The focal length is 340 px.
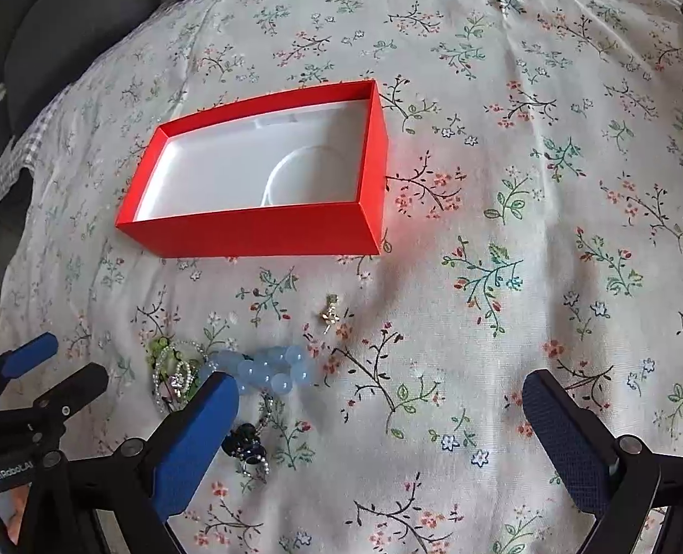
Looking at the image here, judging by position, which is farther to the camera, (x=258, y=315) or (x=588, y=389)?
(x=258, y=315)

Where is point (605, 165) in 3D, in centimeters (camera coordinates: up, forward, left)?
(7.9, 17.4, -17.9)

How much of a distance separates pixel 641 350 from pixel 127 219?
0.335m

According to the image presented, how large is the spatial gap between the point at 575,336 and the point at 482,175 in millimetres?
113

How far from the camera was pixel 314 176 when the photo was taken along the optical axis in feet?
0.632

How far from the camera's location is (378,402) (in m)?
0.169

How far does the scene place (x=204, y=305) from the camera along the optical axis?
22.1 centimetres

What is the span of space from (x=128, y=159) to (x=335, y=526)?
38.2 centimetres

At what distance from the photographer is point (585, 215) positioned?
17.0cm

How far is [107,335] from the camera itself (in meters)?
0.237

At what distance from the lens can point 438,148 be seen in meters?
0.215

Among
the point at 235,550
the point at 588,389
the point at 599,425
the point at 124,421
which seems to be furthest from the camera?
the point at 124,421

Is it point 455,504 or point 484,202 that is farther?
point 484,202

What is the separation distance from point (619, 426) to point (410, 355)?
0.122m

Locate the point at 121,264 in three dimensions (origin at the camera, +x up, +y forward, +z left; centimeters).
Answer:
(1.1, 25.8, 19.7)

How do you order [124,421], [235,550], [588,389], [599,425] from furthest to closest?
[124,421] → [235,550] → [588,389] → [599,425]

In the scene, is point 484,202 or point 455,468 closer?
point 455,468

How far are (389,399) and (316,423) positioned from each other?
0.139 feet

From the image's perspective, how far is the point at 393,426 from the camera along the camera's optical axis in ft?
0.529

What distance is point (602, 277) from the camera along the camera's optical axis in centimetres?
15.0

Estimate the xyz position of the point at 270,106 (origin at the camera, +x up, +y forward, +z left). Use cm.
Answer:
(11.5, 20.8, 5.1)

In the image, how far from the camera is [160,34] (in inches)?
14.36

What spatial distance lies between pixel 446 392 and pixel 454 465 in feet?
0.128
